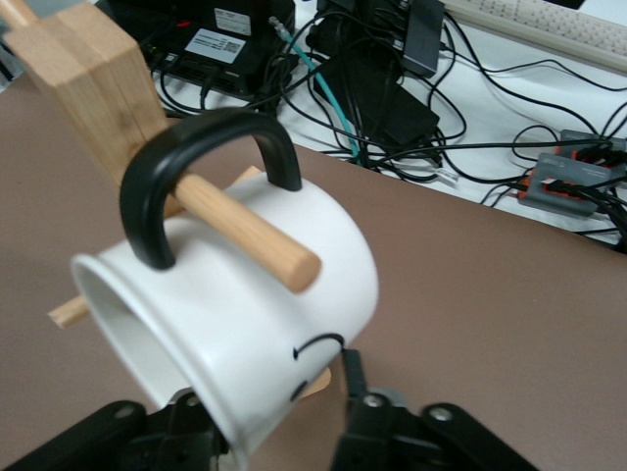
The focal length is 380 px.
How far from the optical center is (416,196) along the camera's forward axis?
500mm

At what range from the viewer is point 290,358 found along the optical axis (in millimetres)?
118

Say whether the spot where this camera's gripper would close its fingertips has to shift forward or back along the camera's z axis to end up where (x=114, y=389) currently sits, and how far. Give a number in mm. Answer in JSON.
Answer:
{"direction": "forward", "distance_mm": 204}

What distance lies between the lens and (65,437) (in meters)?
0.102

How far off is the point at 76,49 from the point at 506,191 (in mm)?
535

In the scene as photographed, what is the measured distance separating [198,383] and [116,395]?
1.081 ft

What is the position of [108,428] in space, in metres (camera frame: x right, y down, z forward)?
(-0.058, 0.052, 0.104)

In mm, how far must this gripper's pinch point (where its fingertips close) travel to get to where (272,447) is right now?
238

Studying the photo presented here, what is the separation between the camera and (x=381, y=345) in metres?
0.409

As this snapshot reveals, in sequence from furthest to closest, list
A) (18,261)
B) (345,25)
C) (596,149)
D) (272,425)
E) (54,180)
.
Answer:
1. (345,25)
2. (596,149)
3. (54,180)
4. (18,261)
5. (272,425)

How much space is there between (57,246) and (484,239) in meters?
0.510

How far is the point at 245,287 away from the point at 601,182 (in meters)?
0.535

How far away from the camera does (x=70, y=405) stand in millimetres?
359

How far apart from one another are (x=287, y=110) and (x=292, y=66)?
69 mm

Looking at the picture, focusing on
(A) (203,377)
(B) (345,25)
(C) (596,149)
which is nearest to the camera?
(A) (203,377)

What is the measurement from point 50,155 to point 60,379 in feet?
0.934

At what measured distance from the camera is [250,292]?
0.371ft

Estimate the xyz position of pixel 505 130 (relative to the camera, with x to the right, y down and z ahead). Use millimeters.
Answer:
(286, -165, 572)

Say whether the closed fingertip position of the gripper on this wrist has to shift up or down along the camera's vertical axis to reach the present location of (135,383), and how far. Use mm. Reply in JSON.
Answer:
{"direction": "down", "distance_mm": 80}

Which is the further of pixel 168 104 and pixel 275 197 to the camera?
pixel 168 104

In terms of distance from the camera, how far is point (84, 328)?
39.2 cm

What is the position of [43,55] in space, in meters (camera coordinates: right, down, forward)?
(-0.066, -0.045, 0.091)

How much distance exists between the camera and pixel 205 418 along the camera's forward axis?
0.112m

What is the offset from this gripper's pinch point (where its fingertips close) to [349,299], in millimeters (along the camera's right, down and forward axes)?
(22, -41, -31)

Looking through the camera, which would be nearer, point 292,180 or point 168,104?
point 292,180

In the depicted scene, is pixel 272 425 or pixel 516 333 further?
pixel 516 333

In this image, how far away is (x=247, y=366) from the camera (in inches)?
4.30
